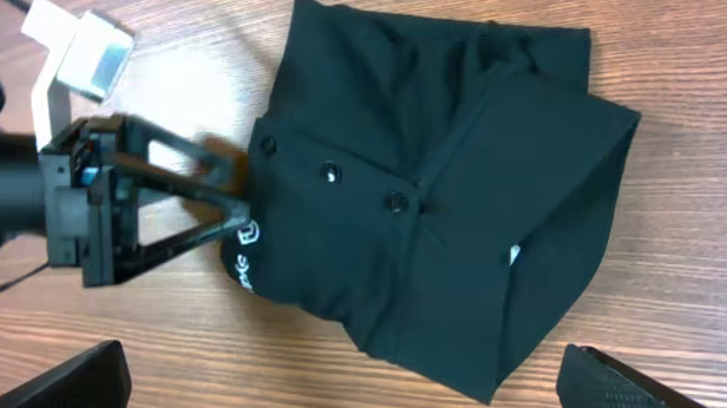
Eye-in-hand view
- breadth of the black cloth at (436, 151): 22 centimeters
